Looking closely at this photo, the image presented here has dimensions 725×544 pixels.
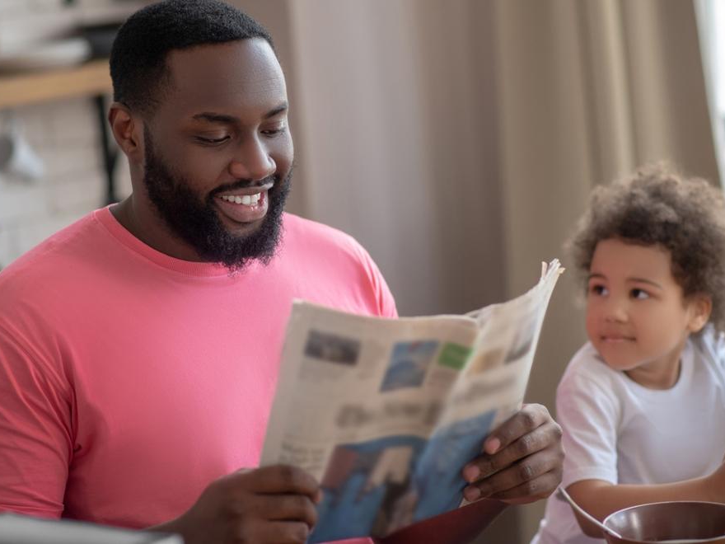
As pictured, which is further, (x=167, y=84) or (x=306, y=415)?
(x=167, y=84)

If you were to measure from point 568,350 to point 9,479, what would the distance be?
144cm

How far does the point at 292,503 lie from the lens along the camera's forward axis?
43.5 inches

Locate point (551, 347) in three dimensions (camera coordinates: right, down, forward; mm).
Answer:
(386, 154, 2513)

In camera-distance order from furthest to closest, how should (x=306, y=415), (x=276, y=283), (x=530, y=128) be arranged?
(x=530, y=128)
(x=276, y=283)
(x=306, y=415)

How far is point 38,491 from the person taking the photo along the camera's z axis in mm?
1303

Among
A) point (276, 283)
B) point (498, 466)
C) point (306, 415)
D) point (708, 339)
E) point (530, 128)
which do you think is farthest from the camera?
point (530, 128)

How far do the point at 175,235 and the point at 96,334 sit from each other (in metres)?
0.17

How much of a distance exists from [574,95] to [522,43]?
0.54 feet

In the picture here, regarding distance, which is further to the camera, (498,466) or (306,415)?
(498,466)

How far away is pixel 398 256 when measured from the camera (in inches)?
109

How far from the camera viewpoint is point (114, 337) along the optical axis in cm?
138

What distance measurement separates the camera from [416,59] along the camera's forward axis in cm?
275

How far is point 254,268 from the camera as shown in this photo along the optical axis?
1.56 meters

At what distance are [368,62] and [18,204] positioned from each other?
879 mm

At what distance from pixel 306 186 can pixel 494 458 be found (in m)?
1.62

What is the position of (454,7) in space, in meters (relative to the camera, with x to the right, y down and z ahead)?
(0.20, -0.58, 2.71)

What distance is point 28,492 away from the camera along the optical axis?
1.29m

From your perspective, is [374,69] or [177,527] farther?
[374,69]

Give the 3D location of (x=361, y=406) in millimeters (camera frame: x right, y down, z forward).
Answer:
(-1, 118, 1075)

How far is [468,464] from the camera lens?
1.24 meters

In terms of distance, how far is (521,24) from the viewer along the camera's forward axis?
2478mm

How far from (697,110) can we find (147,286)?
4.09 ft
